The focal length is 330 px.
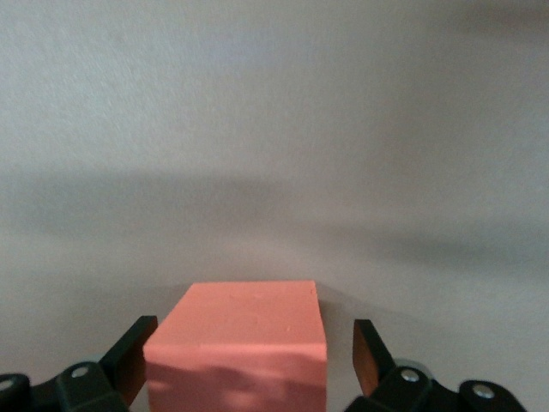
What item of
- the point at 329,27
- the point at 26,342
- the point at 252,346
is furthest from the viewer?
the point at 26,342

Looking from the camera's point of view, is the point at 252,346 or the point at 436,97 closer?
the point at 252,346

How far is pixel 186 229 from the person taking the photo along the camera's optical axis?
6.31 inches

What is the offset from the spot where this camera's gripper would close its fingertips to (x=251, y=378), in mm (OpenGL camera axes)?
(2, 7, 56)

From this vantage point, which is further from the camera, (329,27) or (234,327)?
(329,27)

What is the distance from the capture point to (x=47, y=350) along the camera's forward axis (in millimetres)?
172

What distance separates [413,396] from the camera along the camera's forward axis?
0.095 metres

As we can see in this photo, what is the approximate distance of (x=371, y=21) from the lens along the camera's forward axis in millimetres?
144

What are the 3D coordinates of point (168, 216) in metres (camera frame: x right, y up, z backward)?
(-0.052, -0.003, -0.160)

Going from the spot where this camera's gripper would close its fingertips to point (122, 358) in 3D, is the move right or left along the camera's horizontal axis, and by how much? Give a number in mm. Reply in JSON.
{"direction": "left", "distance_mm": 44}

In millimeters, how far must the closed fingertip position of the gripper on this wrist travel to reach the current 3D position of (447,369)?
98

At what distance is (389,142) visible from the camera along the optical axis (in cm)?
15.1

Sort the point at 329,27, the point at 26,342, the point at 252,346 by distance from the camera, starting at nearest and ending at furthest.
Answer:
the point at 252,346
the point at 329,27
the point at 26,342

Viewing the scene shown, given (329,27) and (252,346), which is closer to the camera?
(252,346)

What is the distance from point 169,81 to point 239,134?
0.131 feet

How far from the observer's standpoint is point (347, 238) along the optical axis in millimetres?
158

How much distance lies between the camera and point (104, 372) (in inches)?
4.11

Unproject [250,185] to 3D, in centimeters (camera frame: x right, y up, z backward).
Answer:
(-1.2, 1.1, -15.6)

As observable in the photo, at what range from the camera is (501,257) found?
158mm

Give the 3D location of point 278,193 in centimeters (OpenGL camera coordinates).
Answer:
(0.1, 0.8, -15.6)

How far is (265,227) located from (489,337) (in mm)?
124

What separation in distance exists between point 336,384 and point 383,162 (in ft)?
0.376

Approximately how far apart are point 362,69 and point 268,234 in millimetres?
86

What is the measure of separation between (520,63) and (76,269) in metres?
0.228

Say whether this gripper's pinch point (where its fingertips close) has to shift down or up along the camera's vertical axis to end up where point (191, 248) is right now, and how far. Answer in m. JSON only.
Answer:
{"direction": "up", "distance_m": 0.043}

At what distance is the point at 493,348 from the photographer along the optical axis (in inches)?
6.47
